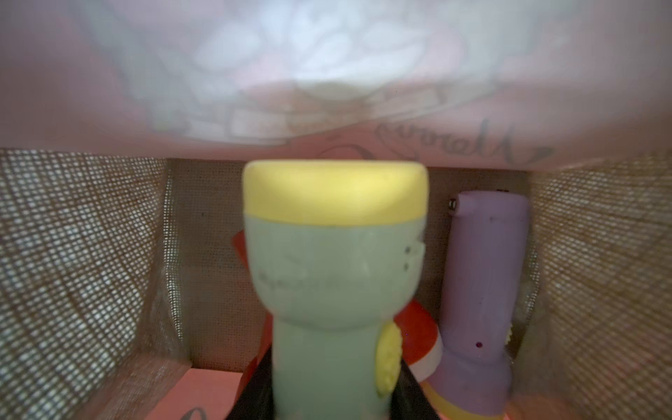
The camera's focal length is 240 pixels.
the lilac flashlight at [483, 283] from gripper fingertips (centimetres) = 8.6
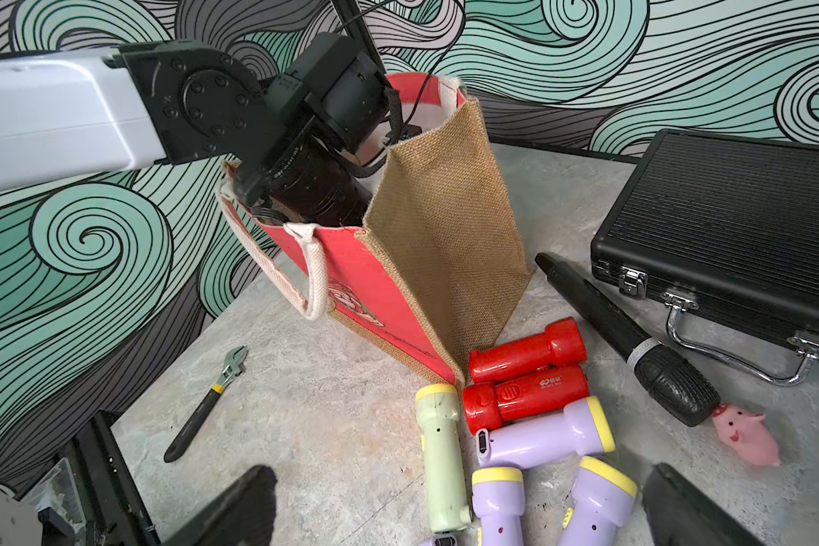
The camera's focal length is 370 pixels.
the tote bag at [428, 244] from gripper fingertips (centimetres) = 27.2
